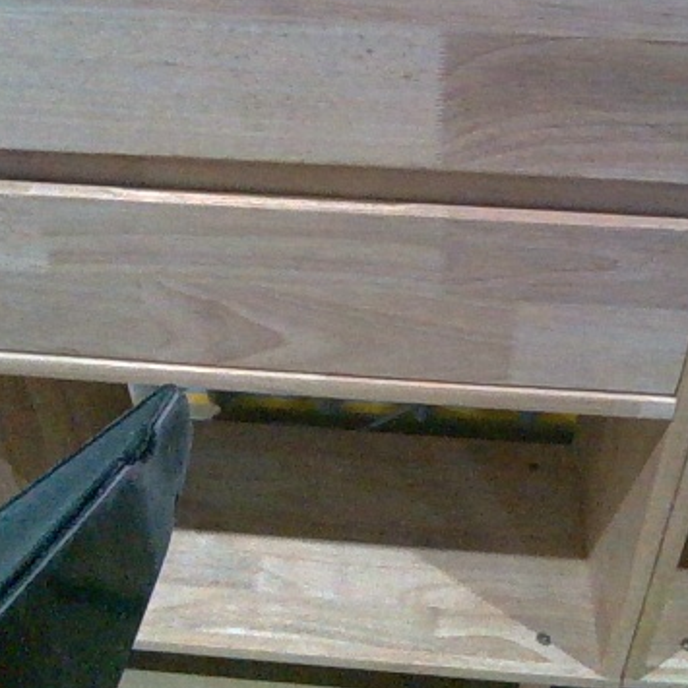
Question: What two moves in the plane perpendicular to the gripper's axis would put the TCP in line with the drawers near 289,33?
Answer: The sideways and vertical offset from the gripper's axis to the drawers near 289,33 is 7.9 cm to the left and 3.0 cm down.

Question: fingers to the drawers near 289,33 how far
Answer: The drawers near 289,33 sit 33.9 cm from the gripper's fingertips.

